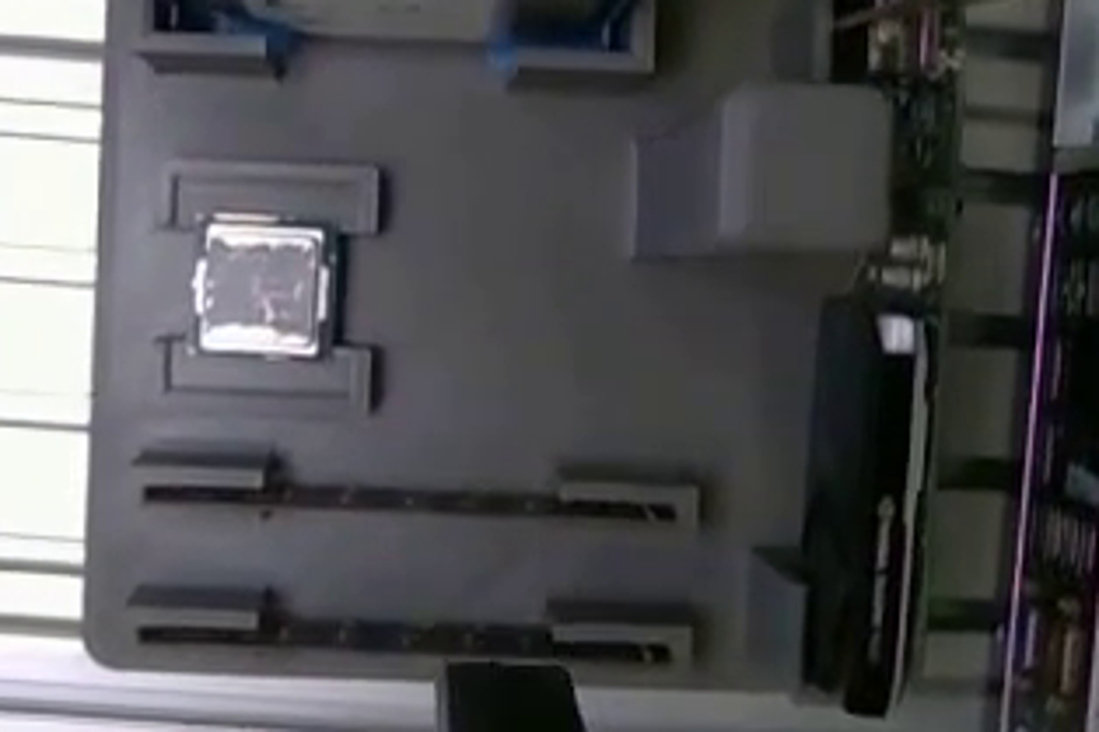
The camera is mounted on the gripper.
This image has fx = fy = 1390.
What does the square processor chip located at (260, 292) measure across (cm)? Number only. 3.5
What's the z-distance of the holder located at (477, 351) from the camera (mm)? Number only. 367
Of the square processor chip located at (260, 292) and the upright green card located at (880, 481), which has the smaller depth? upright green card
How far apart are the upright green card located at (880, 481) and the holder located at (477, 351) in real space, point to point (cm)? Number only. 11.1
